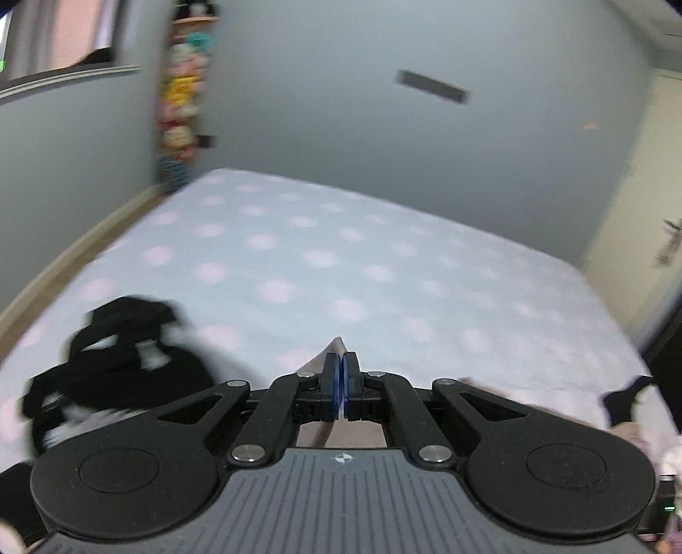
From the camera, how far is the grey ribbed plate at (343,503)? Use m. 0.05 m.
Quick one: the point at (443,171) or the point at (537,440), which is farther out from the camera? The point at (443,171).
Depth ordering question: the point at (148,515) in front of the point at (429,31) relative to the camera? Yes.
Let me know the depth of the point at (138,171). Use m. 1.50 m.
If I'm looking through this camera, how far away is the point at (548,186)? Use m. 1.62 m.
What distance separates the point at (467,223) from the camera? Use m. 1.83 m.
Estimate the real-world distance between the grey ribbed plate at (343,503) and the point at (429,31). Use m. 1.90 m.
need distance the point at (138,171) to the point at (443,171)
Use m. 1.82 m.
